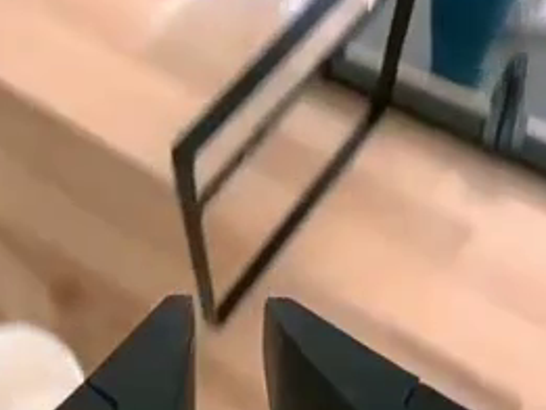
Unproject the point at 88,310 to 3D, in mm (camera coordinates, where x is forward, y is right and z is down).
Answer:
(424, -118, 67)

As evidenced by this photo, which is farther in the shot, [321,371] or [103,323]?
[103,323]

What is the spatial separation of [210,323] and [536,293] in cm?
19.6

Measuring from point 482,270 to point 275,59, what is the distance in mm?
223

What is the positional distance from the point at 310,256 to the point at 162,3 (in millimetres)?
185

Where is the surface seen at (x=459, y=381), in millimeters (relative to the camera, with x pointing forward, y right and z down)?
(401, 103, 100)

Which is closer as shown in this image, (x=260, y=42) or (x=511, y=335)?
(x=260, y=42)

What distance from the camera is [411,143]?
1.617 feet

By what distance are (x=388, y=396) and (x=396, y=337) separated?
1.147ft

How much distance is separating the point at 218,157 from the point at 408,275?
7.68 inches

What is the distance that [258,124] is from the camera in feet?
0.998

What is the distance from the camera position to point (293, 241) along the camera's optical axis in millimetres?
452

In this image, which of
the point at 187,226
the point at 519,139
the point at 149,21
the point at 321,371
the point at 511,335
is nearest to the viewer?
the point at 321,371

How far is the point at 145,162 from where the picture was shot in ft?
0.989

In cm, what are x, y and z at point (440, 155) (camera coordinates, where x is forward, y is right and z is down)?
(48.7, 11.2, -3.4)

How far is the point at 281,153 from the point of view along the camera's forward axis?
490 millimetres

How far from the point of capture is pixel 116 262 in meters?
0.443

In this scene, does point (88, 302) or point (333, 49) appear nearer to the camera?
point (333, 49)

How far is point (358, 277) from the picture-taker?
437 millimetres

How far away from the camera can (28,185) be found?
0.478 m

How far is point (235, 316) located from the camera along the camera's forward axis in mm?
422

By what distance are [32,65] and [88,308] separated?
16.3 centimetres

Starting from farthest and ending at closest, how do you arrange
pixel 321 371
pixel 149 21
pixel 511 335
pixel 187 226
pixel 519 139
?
pixel 519 139 → pixel 511 335 → pixel 149 21 → pixel 187 226 → pixel 321 371
